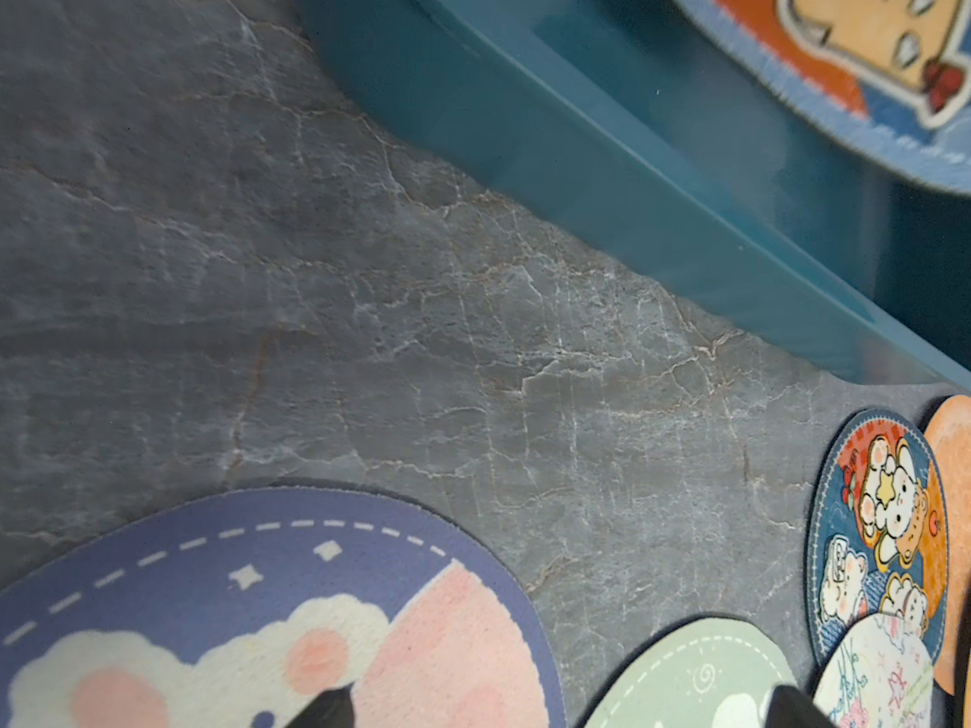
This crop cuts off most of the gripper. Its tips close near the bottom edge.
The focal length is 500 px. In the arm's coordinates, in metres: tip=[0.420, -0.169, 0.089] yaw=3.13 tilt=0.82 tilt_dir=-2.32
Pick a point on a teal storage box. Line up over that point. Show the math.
Teal storage box: at (568, 91)
Going straight down, the gripper lands at: (414, 634)
Error right in the picture ≈ 0.001 m
Error up in the picture ≈ 0.115 m
Picture right, in the arm's axes = (cos(yaw), sin(yaw)) = (cos(3.13), sin(3.13)) = (-1.000, 0.012)
Picture up, in the arm's axes = (-sin(yaw), cos(yaw)) = (-0.012, -1.000)
Move = error right · picture right + error up · picture up = 0.001 · (-1.000, 0.012) + 0.115 · (-0.012, -1.000) = (-0.002, -0.115) m
Goal = tip + move = (0.420, -0.169) + (-0.002, -0.115) = (0.418, -0.284) m
Distance to move = √((-0.002)² + (-0.115)²) = 0.115 m
Lined up already (within 0.02 m)? 0.115 ≥ 0.02, so no
